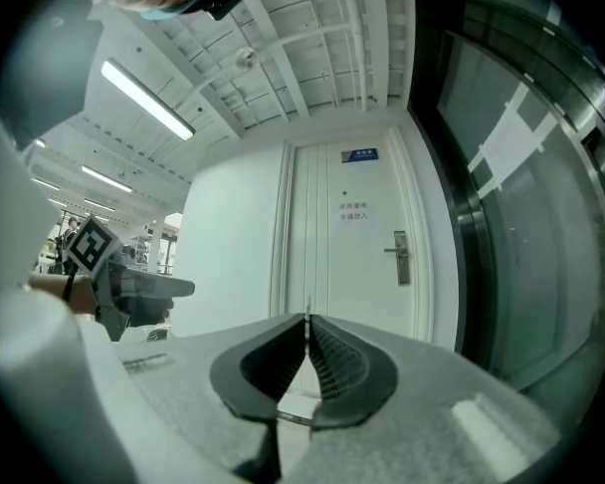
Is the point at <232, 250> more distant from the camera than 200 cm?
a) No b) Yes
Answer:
a
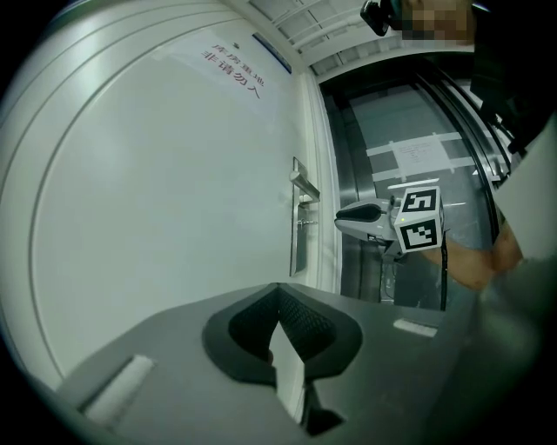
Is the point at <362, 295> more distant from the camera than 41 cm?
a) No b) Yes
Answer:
b
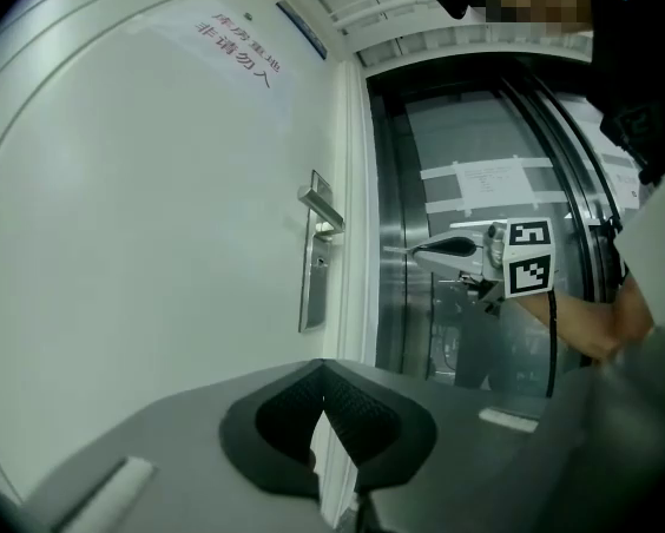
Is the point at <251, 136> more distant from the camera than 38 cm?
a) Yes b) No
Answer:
b
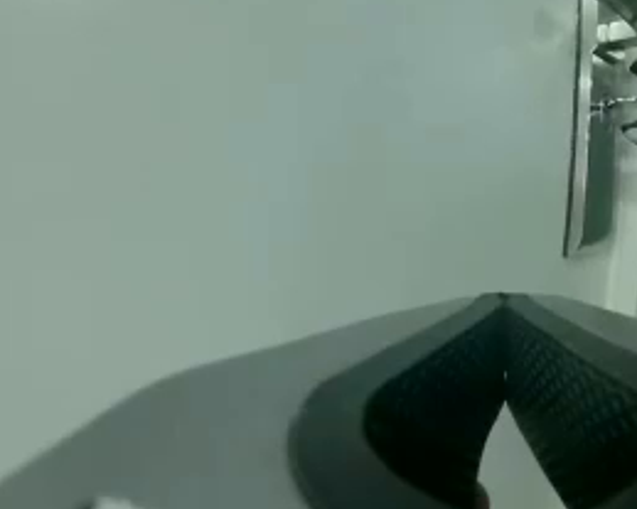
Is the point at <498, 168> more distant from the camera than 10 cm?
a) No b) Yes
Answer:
b
